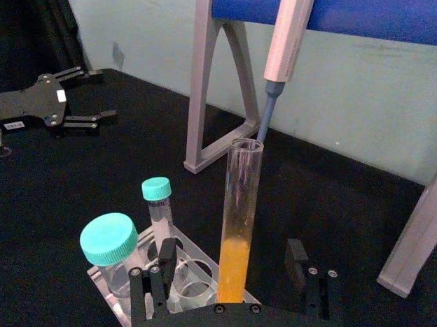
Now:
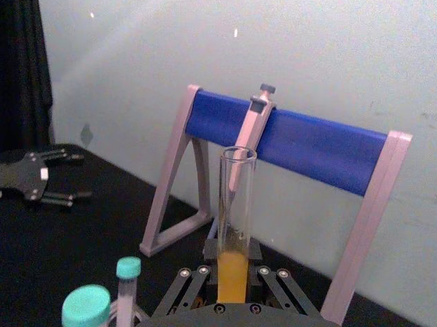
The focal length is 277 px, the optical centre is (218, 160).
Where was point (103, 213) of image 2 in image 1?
[144, 134]
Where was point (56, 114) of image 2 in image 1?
[85, 39]
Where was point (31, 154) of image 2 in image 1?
[45, 76]
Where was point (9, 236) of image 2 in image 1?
[58, 166]
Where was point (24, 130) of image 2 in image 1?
[60, 62]
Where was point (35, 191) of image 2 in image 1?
[54, 115]
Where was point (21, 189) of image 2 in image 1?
[40, 116]
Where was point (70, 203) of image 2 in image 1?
[94, 125]
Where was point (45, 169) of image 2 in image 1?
[62, 90]
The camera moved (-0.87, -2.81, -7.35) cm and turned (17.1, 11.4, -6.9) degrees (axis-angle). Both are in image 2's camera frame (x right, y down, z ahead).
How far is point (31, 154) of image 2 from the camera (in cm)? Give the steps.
Same point in image 1: (45, 76)
Lens distortion: small
Corrected for the turn = (45, 76) rotated by (-17.1, -11.4, 6.9) degrees = (-21, 130)
Parallax in x = -21 − 31 = -52 px
Pixels from centre = -21 − 218 = -239 px
Depth = (focal length × move right − pixels from centre × move ahead) ÷ parallax = (277 × (-0.87) − (-239) × (-7.35)) ÷ (-52) = (-240.99 − 1756.65) ÷ (-52) = -1997.64 ÷ (-52) = 38.4 cm
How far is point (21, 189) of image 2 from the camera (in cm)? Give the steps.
Same point in image 1: (40, 116)
Lens distortion: small
Corrected for the turn = (40, 116) rotated by (-17.1, -11.4, 6.9) degrees = (-44, 171)
Parallax in x = -44 − 21 = -65 px
Pixels from centre = -44 − 218 = -262 px
Depth = (focal length × move right − pixels from centre × move ahead) ÷ parallax = (277 × (-0.87) − (-262) × (-7.35)) ÷ (-65) = (-240.99 − 1925.7) ÷ (-65) = -2166.69 ÷ (-65) = 33.3 cm
